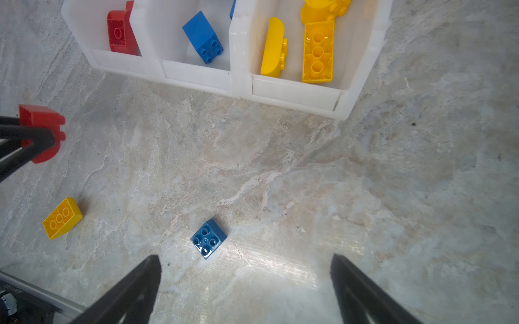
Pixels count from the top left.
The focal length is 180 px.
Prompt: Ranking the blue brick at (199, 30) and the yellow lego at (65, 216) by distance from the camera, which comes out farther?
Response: yellow lego

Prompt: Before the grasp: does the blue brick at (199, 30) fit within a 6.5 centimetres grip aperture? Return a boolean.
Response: true

